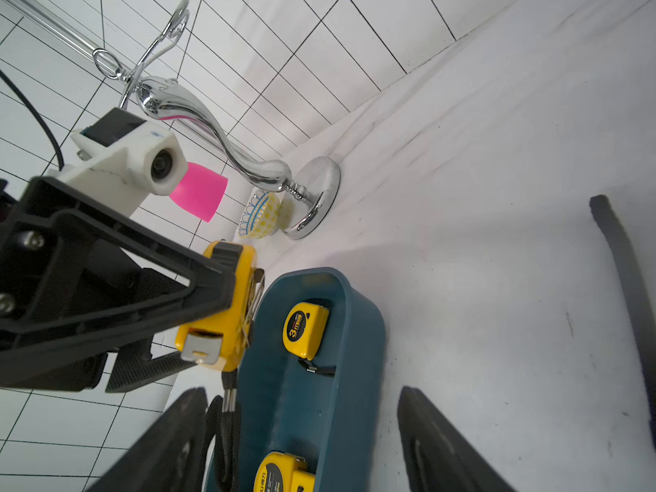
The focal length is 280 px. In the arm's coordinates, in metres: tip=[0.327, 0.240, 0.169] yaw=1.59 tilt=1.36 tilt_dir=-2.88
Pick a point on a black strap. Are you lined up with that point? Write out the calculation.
Black strap: at (628, 267)
Where the gripper would land if lowered straight down: (496, 465)
Offset right in the picture ≈ 0.108 m
Offset up in the picture ≈ 0.070 m
Picture right, in the arm's axes = (cos(yaw), sin(yaw)) = (cos(1.59), sin(1.59)) = (-0.019, 1.000)
Picture up, in the arm's axes = (-sin(yaw), cos(yaw)) = (-1.000, -0.019)
Move = offset right · picture right + offset up · picture up = 0.108 · (-0.019, 1.000) + 0.070 · (-1.000, -0.019) = (-0.072, 0.107) m
Target = tip + move = (0.327, 0.240) + (-0.072, 0.107) = (0.255, 0.347) m
Distance to move = √((-0.072)² + 0.107²) = 0.129 m
Lined up (within 0.02 m)? 0.129 ≥ 0.02, so no
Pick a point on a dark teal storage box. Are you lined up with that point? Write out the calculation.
Dark teal storage box: at (308, 415)
Where the gripper would land if lowered straight down: (496, 465)
Offset right in the picture ≈ -0.167 m
Offset up in the picture ≈ 0.059 m
Picture right, in the arm's axes = (cos(yaw), sin(yaw)) = (cos(1.59), sin(1.59)) = (-0.019, 1.000)
Picture up, in the arm's axes = (-sin(yaw), cos(yaw)) = (-1.000, -0.019)
Move = offset right · picture right + offset up · picture up = -0.167 · (-0.019, 1.000) + 0.059 · (-1.000, -0.019) = (-0.056, -0.168) m
Target = tip + move = (0.327, 0.240) + (-0.056, -0.168) = (0.271, 0.072) m
Distance to move = √((-0.056)² + (-0.168)²) = 0.177 m
Lined up (within 0.02 m)? 0.177 ≥ 0.02, so no
